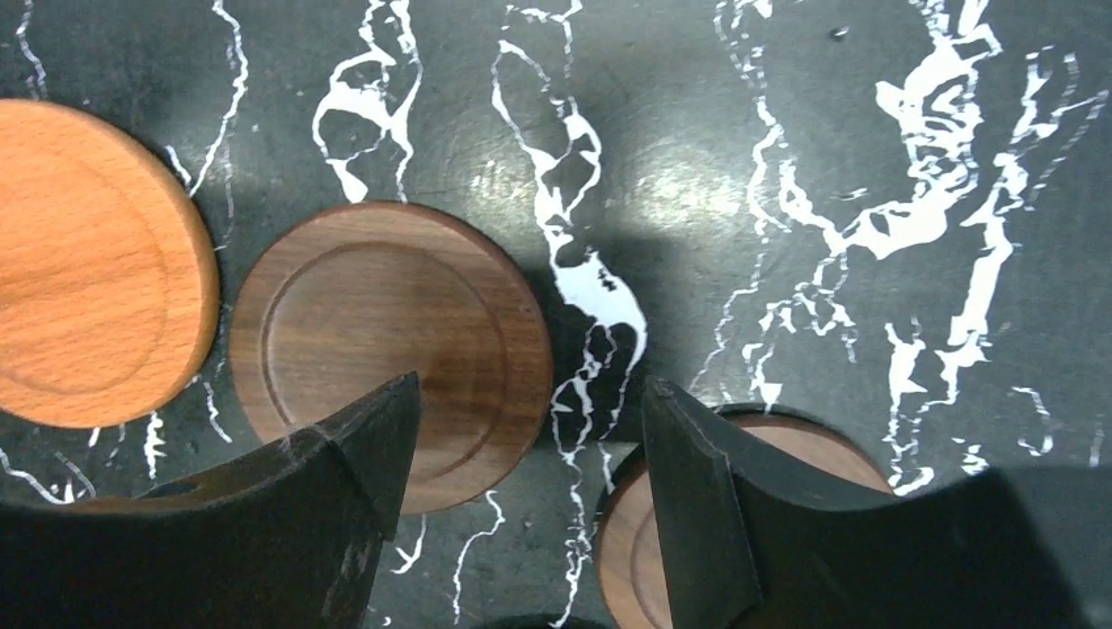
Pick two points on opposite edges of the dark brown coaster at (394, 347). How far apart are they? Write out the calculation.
Actual size ≈ 8.9 cm
Edge pixels: (247, 276), (543, 421)
Apparent size = sqrt((543 - 247)^2 + (421 - 276)^2) = 330 px
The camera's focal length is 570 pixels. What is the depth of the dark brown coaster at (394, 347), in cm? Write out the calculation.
Distance = focal length * actual size / apparent size = 570 * 8.9 / 330 = 15.4 cm
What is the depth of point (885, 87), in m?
0.138
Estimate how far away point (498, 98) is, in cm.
14.3
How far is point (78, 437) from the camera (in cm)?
17.3
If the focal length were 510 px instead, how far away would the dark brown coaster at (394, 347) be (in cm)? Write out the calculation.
Distance = focal length * actual size / apparent size = 510 * 8.9 / 330 = 13.8 cm
